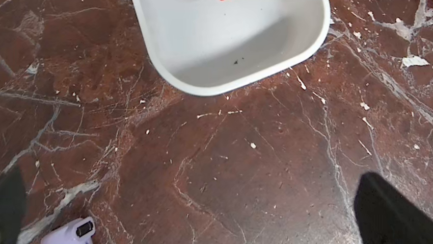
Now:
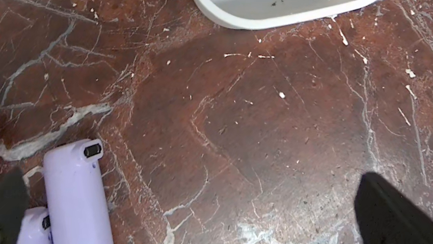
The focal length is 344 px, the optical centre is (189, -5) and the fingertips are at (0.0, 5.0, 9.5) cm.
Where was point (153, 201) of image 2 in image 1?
out of view
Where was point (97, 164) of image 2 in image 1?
[90, 241]
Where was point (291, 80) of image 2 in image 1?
[260, 130]
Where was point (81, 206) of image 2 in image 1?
out of view
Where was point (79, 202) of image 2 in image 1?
out of view
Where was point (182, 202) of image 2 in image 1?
out of view
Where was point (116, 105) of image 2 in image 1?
[104, 181]
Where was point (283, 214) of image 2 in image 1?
out of view
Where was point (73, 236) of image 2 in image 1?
out of view
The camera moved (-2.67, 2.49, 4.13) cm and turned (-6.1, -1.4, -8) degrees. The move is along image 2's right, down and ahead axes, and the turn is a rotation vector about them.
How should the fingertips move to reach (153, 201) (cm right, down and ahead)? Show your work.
In image 1: out of view, so can't triangulate
Depth ≈ 25.9 cm
Right of the camera ≈ -2.7 cm
Down from the camera ≈ 14.5 cm
From the fingertips = (right, down, depth) - fingertips = (-2.7, 14.5, 25.9) - (0.0, 5.0, 9.5) = (-2.7, 9.5, 16.4) cm
Would the fingertips close on that exact spot? no
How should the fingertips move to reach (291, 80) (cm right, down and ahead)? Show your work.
In image 1: (260, 130)
Lens distortion: small
Without the rotation = (260, 130) rotated by (6.1, 1.4, 8) degrees = (250, 99)
Shift in x = 250 - 291 = -41 px
Pixels from centre = 250 - 189 = 61 px
Depth = (focal length · move right - pixels from centre · move ahead) / shift = (344 · (-2.67) - 61 · 4.13) / (-41) = (-918.48 - 251.93) / (-41) = -1170.41 / (-41) = 28.5 cm
Right of the camera ≈ 8.5 cm
Down from the camera ≈ 6.6 cm
From the fingertips = (right, down, depth) - fingertips = (8.5, 6.6, 28.5) - (0.0, 5.0, 9.5) = (8.5, 1.6, 19.0) cm
Would the fingertips close on that exact spot? no
